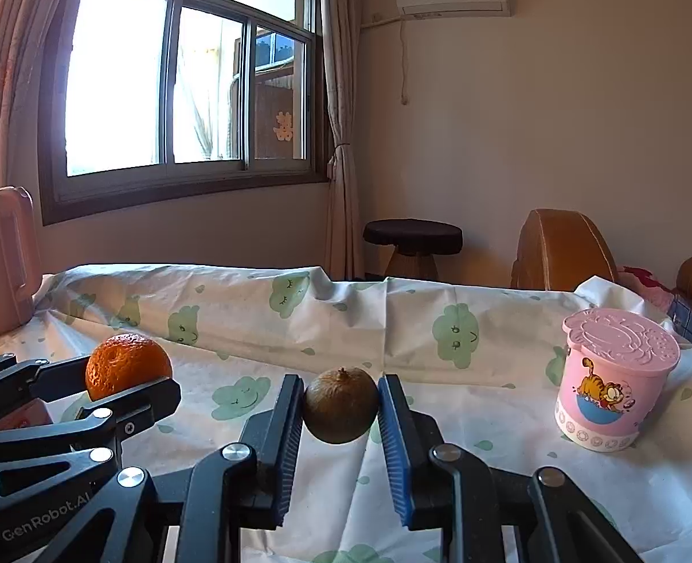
- What's the depth of the small brown fruit at (339, 404) in this frame?
- About 0.10 m.
- Tell me the distance between the spot at pixel (327, 121) and the lidded pink cup at (613, 377).
- Looks like 2.35 m.
- Give me the range from the camera to the lidded pink cup at (613, 377).
- Roughly 0.18 m from the viewpoint.
